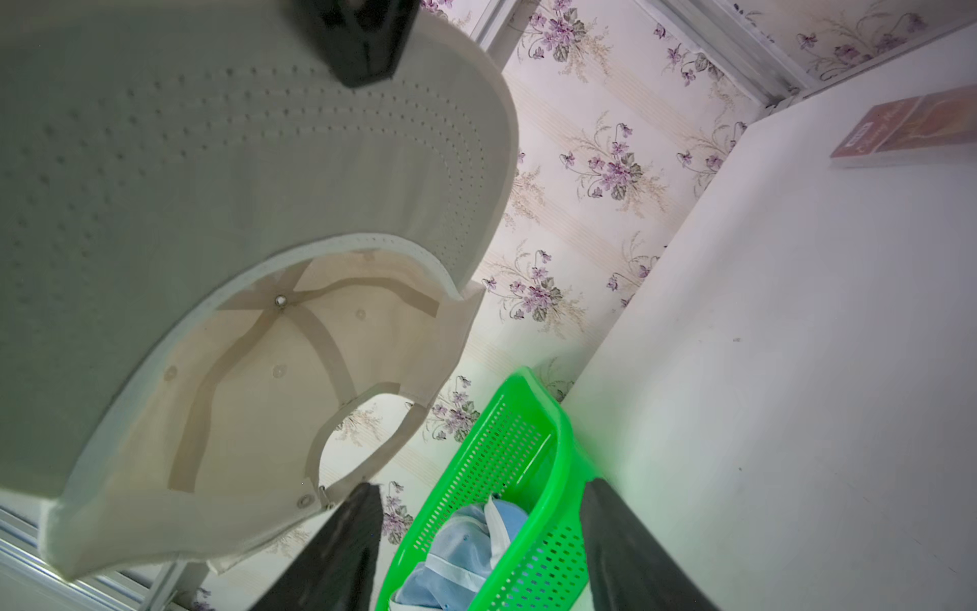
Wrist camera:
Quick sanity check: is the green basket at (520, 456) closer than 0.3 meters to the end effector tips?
Nope.

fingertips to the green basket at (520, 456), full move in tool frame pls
0.057 meters right, 0.329 meters down, 0.290 meters forward.

